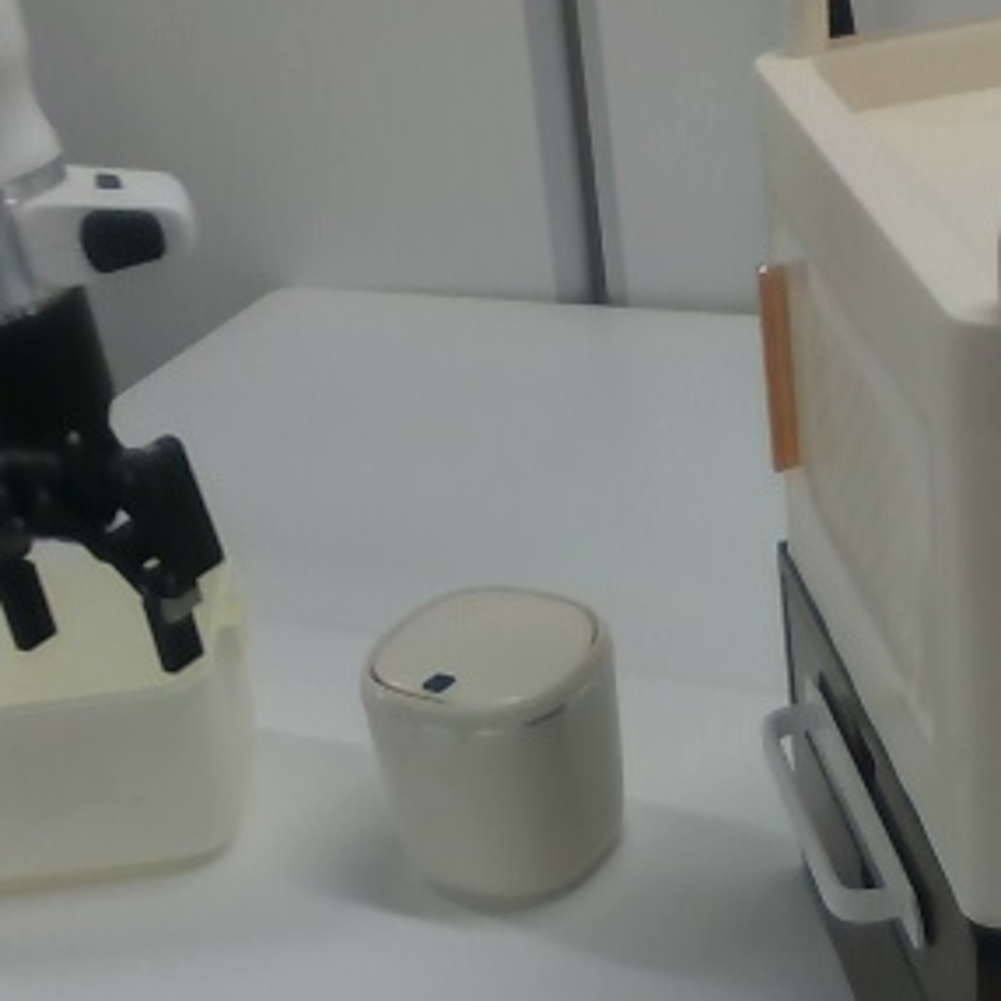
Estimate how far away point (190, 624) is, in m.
0.921
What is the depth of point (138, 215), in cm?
84.5
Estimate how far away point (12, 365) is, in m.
0.856
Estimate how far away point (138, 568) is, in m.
0.900
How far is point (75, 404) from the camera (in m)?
0.875
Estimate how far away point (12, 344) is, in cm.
85.2
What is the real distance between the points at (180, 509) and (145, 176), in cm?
13.7
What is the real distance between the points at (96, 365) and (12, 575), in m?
0.126
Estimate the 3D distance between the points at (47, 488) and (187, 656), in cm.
9.3
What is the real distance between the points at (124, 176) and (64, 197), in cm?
4.7
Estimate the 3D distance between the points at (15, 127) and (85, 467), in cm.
13.8
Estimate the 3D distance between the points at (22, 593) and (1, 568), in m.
0.016
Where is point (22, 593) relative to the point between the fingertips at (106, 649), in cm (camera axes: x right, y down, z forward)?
-4.1, -2.6, 1.1
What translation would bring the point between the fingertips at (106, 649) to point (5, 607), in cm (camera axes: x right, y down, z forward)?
-4.7, -1.9, 0.5
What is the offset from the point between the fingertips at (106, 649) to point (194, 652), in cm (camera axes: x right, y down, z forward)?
4.5, 0.3, -3.2
